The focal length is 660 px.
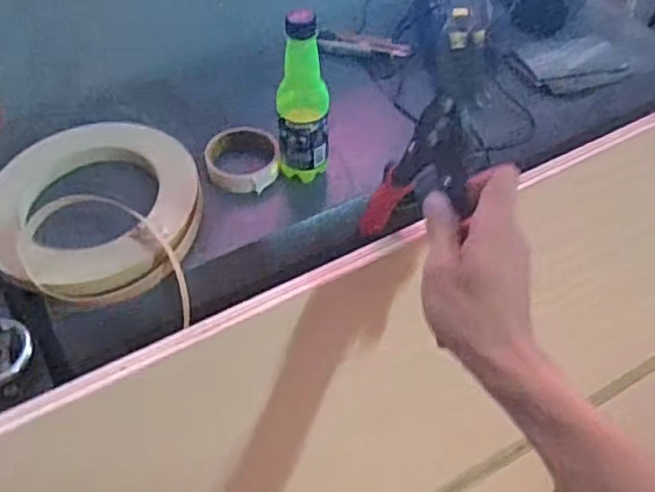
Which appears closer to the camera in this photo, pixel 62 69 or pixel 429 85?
pixel 429 85

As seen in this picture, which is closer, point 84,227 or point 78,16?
point 84,227

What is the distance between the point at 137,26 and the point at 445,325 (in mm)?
920

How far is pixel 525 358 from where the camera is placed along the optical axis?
400 millimetres

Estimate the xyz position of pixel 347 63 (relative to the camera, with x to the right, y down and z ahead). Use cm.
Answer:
(2.7, -25.4, 91.1)

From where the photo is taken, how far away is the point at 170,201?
703mm

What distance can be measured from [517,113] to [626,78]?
16.8 centimetres

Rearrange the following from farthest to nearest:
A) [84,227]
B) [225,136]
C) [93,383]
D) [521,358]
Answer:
[225,136]
[84,227]
[93,383]
[521,358]

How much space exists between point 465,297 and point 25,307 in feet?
1.615

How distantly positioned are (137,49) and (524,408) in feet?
3.191

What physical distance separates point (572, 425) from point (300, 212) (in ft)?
1.452

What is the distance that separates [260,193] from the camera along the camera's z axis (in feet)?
2.437

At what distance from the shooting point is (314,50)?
0.657m

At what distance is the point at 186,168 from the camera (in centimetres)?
74.1

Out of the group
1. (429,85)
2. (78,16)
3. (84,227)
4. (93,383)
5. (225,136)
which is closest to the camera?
(93,383)

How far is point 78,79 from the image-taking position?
1.090m

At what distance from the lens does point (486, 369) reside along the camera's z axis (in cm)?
41.1

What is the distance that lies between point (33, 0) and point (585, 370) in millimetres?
1283

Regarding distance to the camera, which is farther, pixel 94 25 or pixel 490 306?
pixel 94 25

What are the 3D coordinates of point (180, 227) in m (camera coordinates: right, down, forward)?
(-0.154, -0.020, 0.685)

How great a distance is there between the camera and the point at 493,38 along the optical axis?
905mm

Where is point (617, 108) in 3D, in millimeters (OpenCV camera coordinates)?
(390, -185, 893)

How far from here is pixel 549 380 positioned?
390 mm
